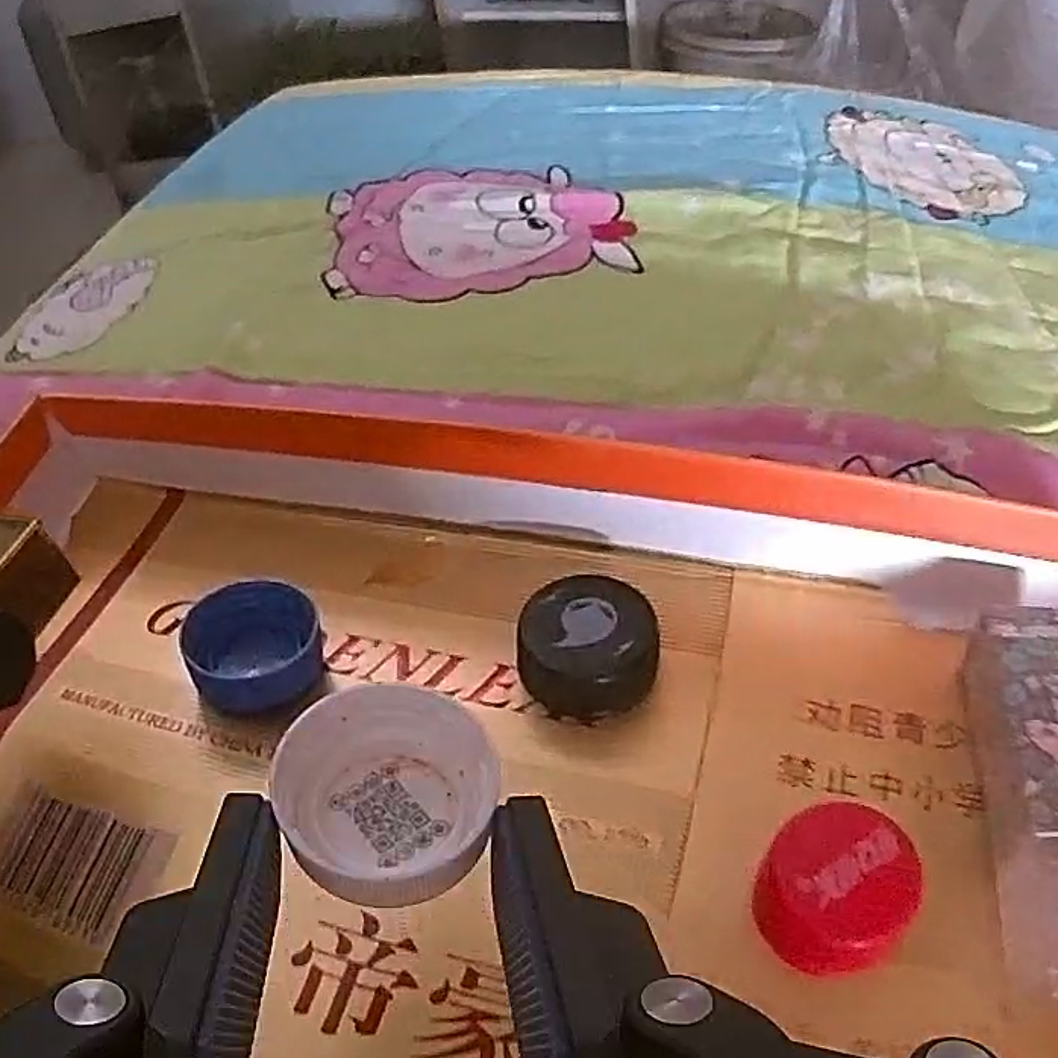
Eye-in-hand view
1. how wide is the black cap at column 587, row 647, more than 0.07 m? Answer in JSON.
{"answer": false}
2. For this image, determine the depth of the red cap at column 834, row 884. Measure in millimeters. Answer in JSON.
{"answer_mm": 139}
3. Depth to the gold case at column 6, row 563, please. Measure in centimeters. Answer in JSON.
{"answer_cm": 16.9}
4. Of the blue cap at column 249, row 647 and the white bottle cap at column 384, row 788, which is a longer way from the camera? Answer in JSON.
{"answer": "blue cap"}
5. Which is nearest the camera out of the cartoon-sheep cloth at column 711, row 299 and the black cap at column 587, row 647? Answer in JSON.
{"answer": "black cap"}
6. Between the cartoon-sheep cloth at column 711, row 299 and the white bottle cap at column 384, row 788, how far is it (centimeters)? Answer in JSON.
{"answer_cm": 21.6}
